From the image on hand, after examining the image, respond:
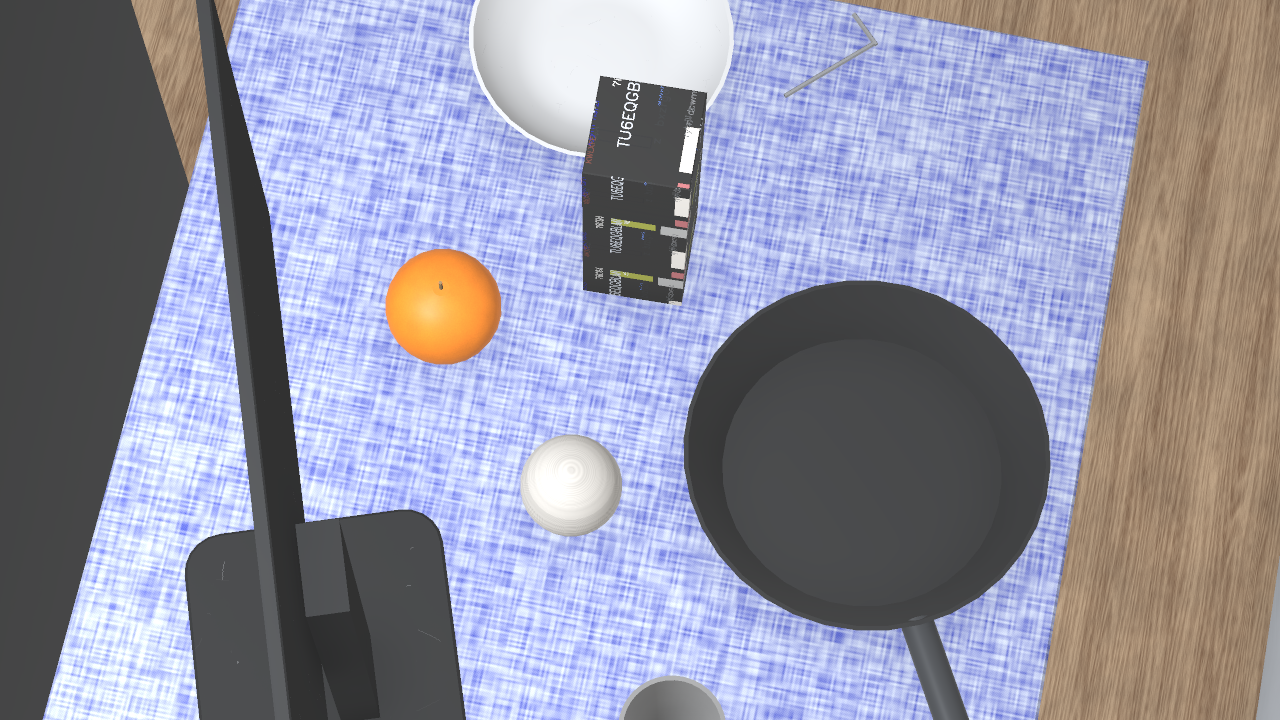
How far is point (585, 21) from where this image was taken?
2.22 meters

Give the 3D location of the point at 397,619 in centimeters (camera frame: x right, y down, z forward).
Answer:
(-15.8, 16.9, 207.5)

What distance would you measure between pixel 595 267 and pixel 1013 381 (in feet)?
0.94

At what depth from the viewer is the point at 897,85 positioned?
221.6 cm

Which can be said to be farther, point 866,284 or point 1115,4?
point 1115,4

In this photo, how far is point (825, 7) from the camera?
7.332ft

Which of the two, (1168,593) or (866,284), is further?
(1168,593)

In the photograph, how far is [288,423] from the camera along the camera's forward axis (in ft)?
6.29

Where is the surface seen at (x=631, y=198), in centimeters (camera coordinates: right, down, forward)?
(-0.5, -10.1, 199.2)

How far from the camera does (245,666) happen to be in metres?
2.06

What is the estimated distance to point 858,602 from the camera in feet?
6.86

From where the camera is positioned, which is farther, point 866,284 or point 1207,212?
point 1207,212

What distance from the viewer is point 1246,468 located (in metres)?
2.84

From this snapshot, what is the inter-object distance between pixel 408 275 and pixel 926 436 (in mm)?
361

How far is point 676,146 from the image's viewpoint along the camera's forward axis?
1973 millimetres

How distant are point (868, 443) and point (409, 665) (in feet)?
1.11

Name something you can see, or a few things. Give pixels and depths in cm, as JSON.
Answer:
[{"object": "ball", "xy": [571, 485], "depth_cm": 204.9}, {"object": "pan", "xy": [869, 462], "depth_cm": 212.1}]

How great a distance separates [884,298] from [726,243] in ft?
0.40
